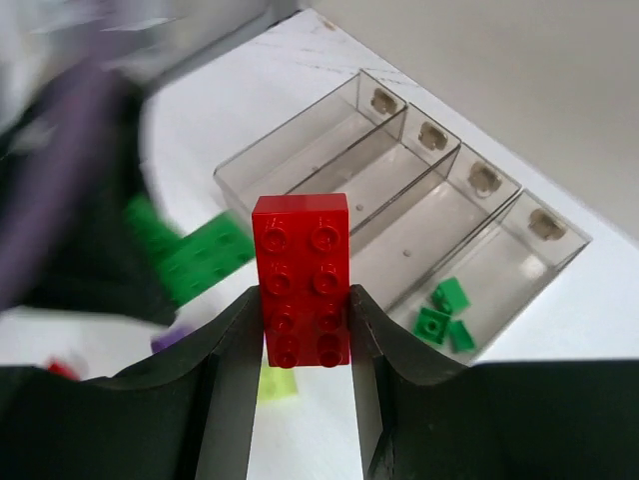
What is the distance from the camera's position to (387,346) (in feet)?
0.29

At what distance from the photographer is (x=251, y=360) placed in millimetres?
112

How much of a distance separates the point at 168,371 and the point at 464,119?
0.54m

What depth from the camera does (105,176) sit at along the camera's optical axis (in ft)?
0.48

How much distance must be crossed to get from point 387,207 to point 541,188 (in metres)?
0.20

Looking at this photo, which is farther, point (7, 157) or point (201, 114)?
point (201, 114)

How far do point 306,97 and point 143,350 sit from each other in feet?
1.26

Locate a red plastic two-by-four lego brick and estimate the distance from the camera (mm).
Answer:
(301, 259), 139 mm

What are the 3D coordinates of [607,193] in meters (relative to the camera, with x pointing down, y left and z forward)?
(-0.055, -0.318, 0.434)

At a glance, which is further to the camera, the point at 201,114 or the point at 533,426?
the point at 201,114

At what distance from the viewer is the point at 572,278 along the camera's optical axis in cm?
42.4

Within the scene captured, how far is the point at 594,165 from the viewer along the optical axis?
0.42 m

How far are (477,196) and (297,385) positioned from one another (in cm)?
29.2

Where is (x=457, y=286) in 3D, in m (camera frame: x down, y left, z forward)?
(0.043, -0.134, 0.389)

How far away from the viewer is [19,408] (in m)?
0.03

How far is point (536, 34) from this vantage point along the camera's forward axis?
0.39 metres

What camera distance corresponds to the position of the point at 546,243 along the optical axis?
421 mm

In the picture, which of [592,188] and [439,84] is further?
[439,84]
